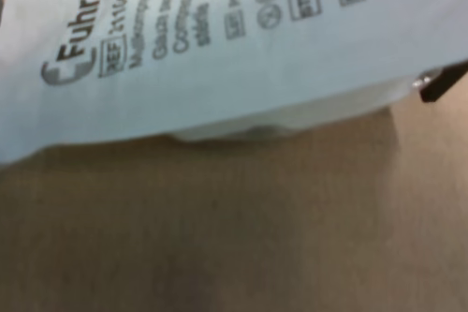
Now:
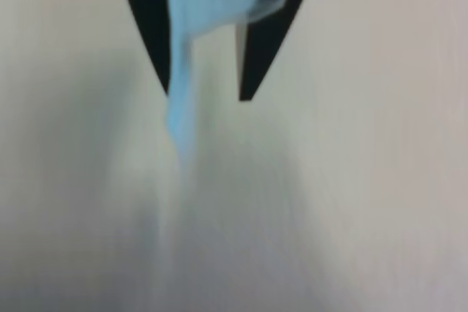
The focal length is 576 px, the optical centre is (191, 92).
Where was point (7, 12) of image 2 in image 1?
out of view
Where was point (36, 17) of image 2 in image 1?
out of view
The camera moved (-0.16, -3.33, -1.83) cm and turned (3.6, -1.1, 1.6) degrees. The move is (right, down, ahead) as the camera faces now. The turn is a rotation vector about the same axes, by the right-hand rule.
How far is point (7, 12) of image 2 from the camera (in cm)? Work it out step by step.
In image 1: out of view, so can't triangulate
Estimated depth ≈ 16.6 cm
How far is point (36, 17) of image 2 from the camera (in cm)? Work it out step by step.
In image 1: out of view, so can't triangulate
Estimated depth ≈ 16.6 cm
